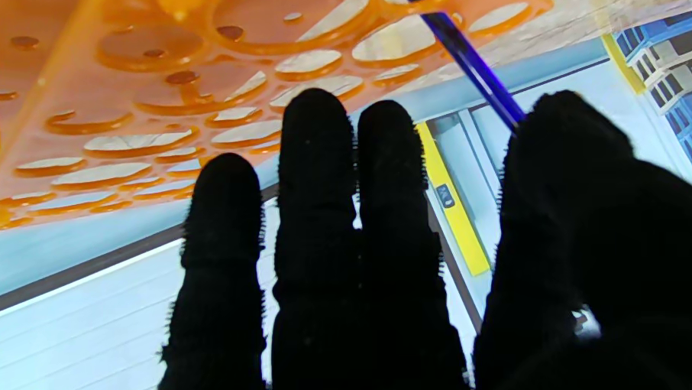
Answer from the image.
whether the spot at pixel (53, 182) is farther from the viewer than the spot at pixel (63, 229)
Return a boolean. false
Is the spot at pixel (611, 47) less than 600 millimeters out from the lens? Return a boolean. true
I'd like to know which is nearer the camera: the spot at pixel (667, 105) or the spot at pixel (59, 9). spot at pixel (59, 9)
I want to know how far the spot at pixel (54, 269) is from the camera. In millimeters, please. Number only. 383
If I'm looking through this camera, how far away is the spot at pixel (390, 174) (millimeters)? Number only. 105
How far from the spot at pixel (611, 47) is the spot at pixel (667, 105) (millimeters)? Number only. 75
